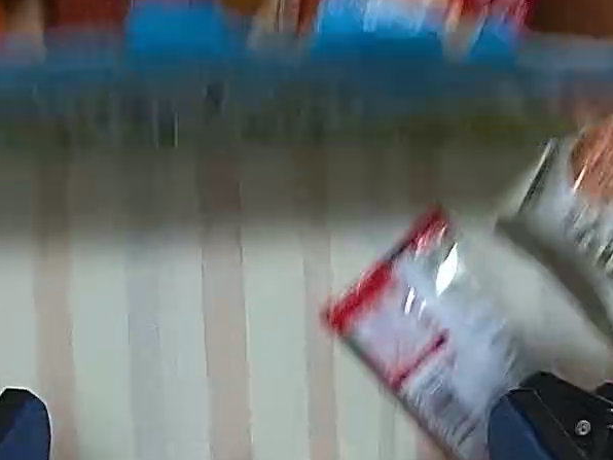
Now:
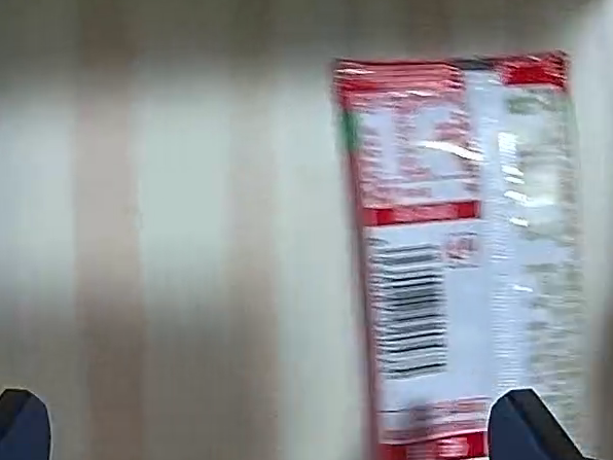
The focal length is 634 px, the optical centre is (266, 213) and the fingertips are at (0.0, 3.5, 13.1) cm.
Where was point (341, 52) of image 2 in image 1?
[373, 216]
